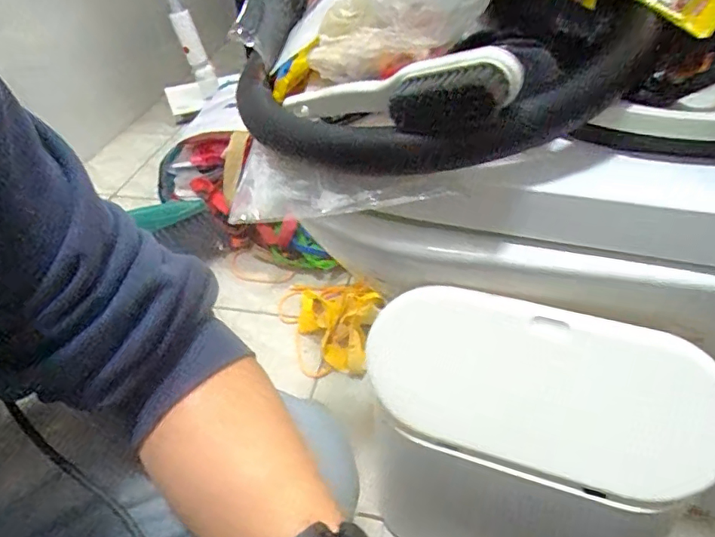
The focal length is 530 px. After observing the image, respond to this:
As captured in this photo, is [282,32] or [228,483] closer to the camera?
[228,483]

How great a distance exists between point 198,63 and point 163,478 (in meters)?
1.31

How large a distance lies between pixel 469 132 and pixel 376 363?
0.703 feet

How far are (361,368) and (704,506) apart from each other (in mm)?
446

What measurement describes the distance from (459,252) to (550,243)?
0.07 metres

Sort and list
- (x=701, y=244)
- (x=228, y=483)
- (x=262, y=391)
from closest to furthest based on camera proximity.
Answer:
(x=228, y=483)
(x=262, y=391)
(x=701, y=244)

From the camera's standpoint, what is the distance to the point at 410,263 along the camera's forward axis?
17.18 inches

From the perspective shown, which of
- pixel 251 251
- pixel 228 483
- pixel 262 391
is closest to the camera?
pixel 228 483

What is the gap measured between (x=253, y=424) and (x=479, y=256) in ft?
0.71

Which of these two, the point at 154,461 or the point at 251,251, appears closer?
the point at 154,461

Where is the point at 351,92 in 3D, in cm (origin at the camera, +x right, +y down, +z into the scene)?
(-0.5, -13.8, 41.3)

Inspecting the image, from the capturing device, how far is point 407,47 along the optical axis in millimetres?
378

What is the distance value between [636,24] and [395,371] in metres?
0.32

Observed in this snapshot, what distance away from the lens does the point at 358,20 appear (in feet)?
1.27

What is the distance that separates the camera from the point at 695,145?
0.38 meters

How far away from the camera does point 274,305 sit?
3.013ft

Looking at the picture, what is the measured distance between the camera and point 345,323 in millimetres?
840

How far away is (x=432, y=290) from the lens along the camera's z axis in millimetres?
438

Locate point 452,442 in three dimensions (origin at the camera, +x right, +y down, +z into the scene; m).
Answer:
(0.079, 0.145, 0.439)

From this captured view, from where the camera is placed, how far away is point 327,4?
50.1cm

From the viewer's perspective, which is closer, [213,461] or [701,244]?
[213,461]

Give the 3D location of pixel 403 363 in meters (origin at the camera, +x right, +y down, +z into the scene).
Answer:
(0.040, 0.081, 0.450)

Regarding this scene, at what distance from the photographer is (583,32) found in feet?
1.28
